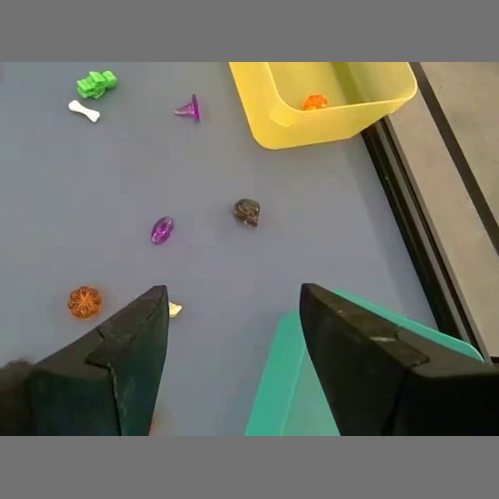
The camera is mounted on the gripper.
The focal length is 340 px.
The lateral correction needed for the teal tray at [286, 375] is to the right.
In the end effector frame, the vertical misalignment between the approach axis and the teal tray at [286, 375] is 0.095 m down.
